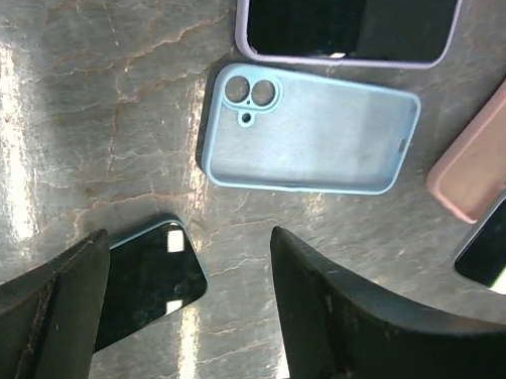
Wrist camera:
### Report the distance the light blue phone case at pixel (328,135) lies ahead of the fingertips along the gripper's heading. Report lengths in millimetres.
123

### Is the gripper pointing at the light blue phone case at pixel (328,135) tightly enough, meaning within 49 mm? Reply YES or NO.
NO

### Does the end effector have to travel left to line up with the pink phone case at pixel (472,173)? Reply YES or NO.
NO

### The pink phone case at pixel (472,173) — how far ahead of the fingertips along the approach axis? Report lengths in millimetres.
137

